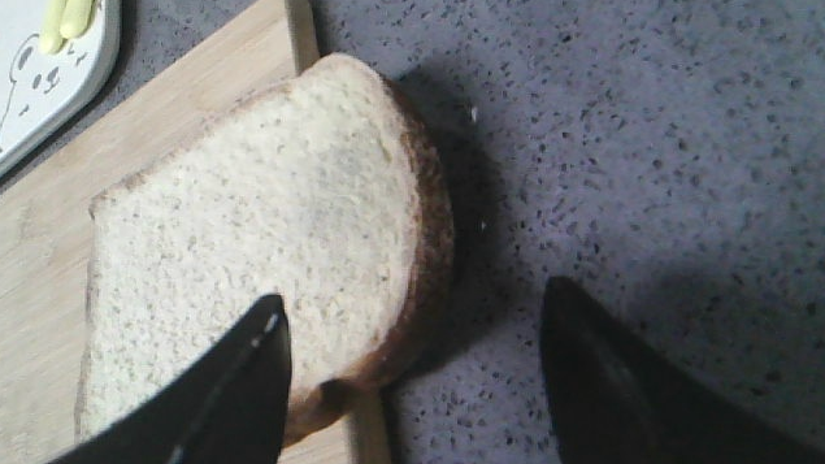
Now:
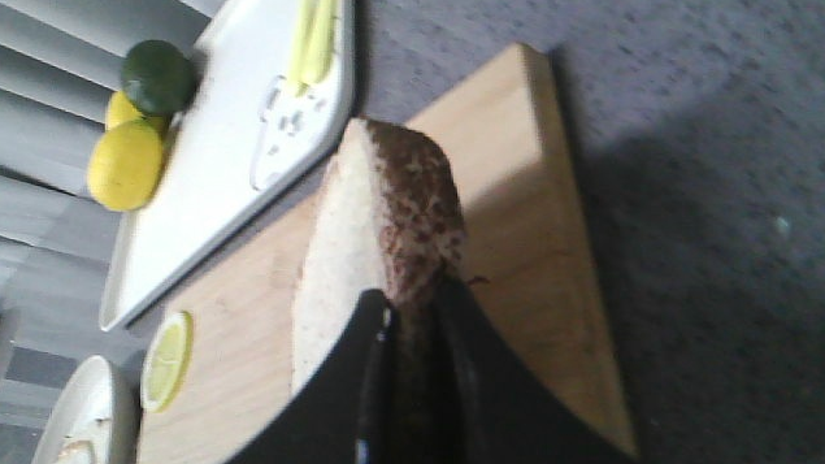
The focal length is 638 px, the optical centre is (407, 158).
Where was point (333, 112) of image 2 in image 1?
[95, 62]
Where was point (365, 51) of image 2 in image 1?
[133, 4]
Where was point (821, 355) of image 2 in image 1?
[500, 203]
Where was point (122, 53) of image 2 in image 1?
out of view
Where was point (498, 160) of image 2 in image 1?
[260, 83]
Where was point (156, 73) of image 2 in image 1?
out of view
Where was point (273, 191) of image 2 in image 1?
[22, 150]
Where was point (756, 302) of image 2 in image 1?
[458, 173]
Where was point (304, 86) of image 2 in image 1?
[63, 41]
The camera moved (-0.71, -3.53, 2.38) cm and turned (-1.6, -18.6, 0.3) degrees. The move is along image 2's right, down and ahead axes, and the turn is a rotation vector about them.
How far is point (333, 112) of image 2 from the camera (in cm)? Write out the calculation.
Same point in image 1: (95, 62)
Lens distortion: small
Corrected for the turn = (95, 62) rotated by (1.6, 18.6, -0.3) degrees = (322, 54)
Parallax in y = 54 - 112 = -58 px
Pixels from centre = 54 - 158 = -104 px
Depth = (focal length · move down - pixels from centre · move ahead) / parallax = (638 · (-3.53) - (-104) · 2.38) / (-58) = (-2252.14 - (-247.52)) / (-58) = -2004.62 / (-58) = 34.6 cm
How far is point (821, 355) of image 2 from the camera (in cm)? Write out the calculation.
Same point in image 1: (500, 203)
Lens distortion: small
Corrected for the turn = (500, 203) rotated by (1.6, 18.6, -0.3) degrees = (730, 188)
Parallax in y = 188 - 355 = -167 px
Pixels from centre = 188 - 158 = 30 px
Depth = (focal length · move down - pixels from centre · move ahead) / parallax = (638 · (-3.53) - 30 · 2.38) / (-167) = (-2252.14 - 71.4) / (-167) = -2323.54 / (-167) = 13.9 cm
